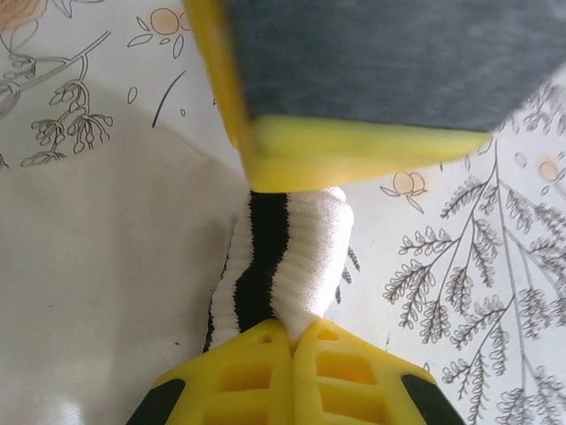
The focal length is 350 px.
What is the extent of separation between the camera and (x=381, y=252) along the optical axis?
0.421ft

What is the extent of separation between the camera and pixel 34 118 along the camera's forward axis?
0.120m

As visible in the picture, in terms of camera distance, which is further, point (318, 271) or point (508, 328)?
point (508, 328)

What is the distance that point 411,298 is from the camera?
0.413ft

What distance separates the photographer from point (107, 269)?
0.367 feet

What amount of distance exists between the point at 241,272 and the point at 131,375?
4.9 cm

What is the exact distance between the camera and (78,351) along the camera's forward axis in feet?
0.344

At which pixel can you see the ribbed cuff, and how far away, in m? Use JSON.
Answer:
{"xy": [296, 252], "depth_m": 0.090}

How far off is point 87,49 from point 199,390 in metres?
0.131

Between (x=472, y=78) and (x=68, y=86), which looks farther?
(x=68, y=86)

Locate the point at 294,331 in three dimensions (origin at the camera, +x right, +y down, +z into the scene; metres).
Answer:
(0.002, 0.028, 0.083)

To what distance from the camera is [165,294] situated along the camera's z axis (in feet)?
0.371

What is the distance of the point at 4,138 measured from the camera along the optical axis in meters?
0.117

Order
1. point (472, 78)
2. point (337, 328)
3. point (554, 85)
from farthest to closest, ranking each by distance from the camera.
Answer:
1. point (554, 85)
2. point (337, 328)
3. point (472, 78)

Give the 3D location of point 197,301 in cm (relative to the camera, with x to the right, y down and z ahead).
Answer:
(-2.9, 2.9, 11.4)

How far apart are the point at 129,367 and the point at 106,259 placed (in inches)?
1.37

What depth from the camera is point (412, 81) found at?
0.121 feet

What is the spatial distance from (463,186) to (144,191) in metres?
0.125
